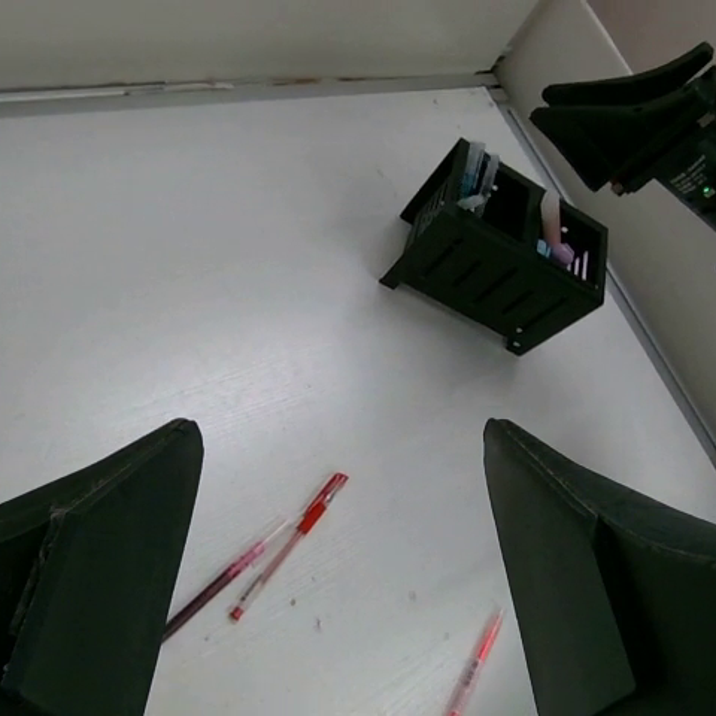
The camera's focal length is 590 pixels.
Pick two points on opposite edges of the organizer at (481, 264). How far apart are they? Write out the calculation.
Physical size ~ 23.0 cm
Edge pixels: (409, 203), (588, 313)
Size in pixels = sqrt((588 - 409)**2 + (313 - 203)**2) = 210 px
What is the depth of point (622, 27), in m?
0.740
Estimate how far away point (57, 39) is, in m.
0.515
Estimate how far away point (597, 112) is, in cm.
42.7
